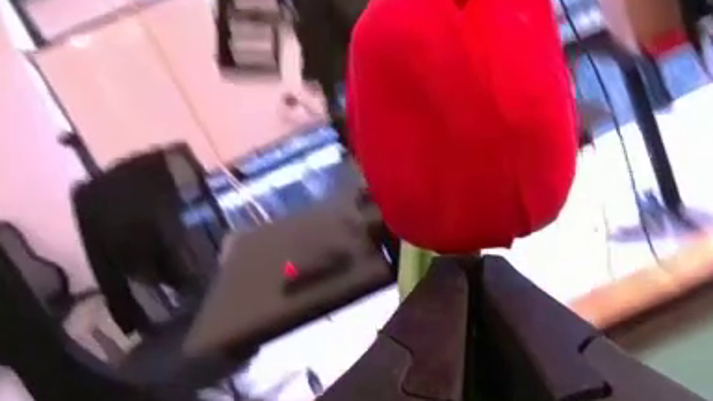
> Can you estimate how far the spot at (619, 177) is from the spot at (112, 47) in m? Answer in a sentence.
That's roughly 2.63 m.
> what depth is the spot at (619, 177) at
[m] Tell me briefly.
Around 3.01 m.
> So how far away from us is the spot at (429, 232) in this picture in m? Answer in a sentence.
I'd estimate 0.10 m.
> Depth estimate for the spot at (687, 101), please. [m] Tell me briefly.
3.19 m from the camera.
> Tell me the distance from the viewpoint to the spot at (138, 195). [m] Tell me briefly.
Looks like 2.26 m.
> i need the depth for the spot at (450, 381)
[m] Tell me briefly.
0.06 m, roughly.
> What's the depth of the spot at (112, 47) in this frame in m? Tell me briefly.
3.08 m, roughly.
